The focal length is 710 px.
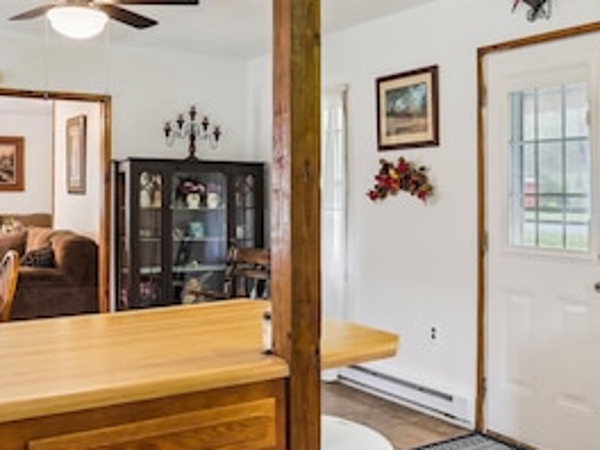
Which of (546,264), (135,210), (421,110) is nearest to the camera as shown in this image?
(546,264)

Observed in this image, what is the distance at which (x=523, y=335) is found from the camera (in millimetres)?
3564

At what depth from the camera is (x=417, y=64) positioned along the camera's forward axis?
418cm

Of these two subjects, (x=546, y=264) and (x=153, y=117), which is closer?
(x=546, y=264)

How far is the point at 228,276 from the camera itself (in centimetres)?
548

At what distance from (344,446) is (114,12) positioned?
2156mm

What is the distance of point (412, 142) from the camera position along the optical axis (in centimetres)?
420

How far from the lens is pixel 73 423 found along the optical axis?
4.71 feet

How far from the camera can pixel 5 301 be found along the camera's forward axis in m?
3.31

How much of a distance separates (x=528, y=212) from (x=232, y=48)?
9.28ft

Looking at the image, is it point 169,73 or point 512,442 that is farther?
point 169,73

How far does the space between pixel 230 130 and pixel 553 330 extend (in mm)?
3272

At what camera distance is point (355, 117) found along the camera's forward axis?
15.4ft

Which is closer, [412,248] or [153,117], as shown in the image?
[412,248]

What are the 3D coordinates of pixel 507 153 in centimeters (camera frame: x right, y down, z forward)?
(107, -37, 362)

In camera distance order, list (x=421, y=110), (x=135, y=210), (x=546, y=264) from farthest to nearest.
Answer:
(x=135, y=210) → (x=421, y=110) → (x=546, y=264)

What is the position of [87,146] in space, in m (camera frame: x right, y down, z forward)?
(-2.23, -0.84, 7.60)

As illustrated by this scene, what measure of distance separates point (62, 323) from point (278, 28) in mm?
1073

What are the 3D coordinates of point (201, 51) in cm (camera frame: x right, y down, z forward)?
(-76, -135, 552)

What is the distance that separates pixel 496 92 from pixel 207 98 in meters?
2.72

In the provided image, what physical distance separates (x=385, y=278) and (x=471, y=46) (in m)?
1.53

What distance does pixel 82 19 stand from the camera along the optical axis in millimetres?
3043

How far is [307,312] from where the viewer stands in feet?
5.60
